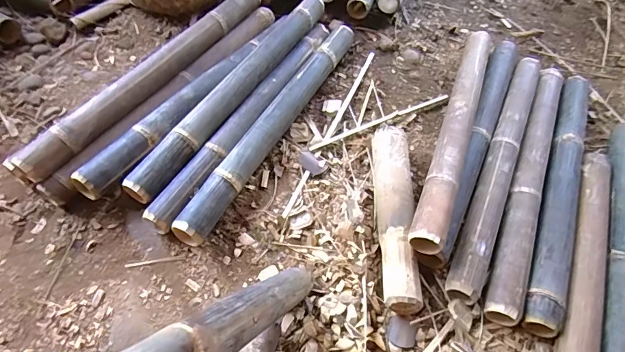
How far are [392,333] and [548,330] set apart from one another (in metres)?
0.24

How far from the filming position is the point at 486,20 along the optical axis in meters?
1.14

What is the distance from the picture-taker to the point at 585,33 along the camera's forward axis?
3.677 feet

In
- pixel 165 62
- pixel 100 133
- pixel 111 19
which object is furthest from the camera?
pixel 111 19

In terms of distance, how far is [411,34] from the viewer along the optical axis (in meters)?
1.08

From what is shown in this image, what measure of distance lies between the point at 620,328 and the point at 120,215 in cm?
86.4

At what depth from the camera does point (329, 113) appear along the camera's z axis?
0.92 m

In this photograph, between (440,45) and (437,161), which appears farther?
(440,45)

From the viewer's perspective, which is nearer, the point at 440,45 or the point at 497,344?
the point at 497,344

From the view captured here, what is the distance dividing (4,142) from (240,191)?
0.50 metres

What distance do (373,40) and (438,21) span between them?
220 mm

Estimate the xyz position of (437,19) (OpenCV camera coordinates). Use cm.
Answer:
(35.7, -44.7, 112.8)

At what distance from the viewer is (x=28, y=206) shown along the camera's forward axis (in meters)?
0.73

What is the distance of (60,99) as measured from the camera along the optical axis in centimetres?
87.5

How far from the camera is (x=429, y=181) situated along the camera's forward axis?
0.70 metres

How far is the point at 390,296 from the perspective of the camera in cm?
63.1

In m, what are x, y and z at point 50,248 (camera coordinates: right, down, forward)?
(-0.463, 0.128, 0.697)

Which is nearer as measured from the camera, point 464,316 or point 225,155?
point 464,316

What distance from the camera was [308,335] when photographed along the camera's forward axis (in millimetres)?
632

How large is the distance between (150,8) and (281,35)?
380 millimetres

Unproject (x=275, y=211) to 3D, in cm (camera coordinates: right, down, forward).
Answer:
(-7.0, 6.9, 75.6)

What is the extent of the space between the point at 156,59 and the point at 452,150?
24.66 inches

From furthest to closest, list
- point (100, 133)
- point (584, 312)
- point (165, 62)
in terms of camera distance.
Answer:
point (165, 62)
point (100, 133)
point (584, 312)
